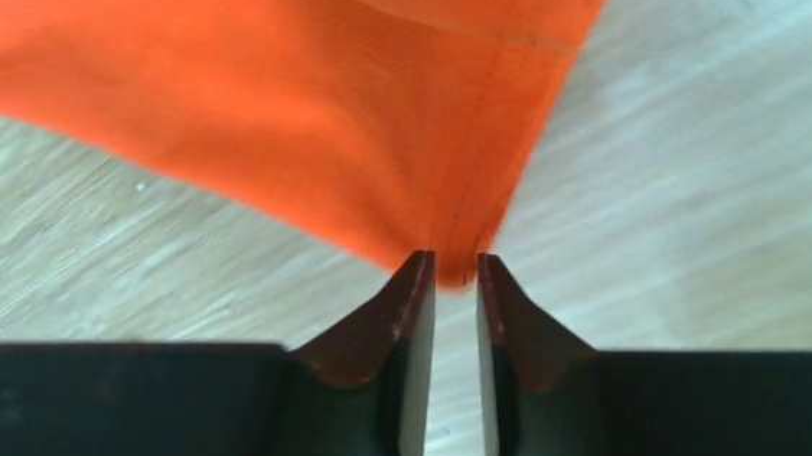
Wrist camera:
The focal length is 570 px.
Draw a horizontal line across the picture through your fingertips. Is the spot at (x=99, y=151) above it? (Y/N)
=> Y
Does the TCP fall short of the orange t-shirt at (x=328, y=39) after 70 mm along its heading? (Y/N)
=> N
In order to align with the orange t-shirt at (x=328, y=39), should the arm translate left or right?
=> Left
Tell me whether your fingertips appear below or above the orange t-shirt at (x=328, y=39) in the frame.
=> Below
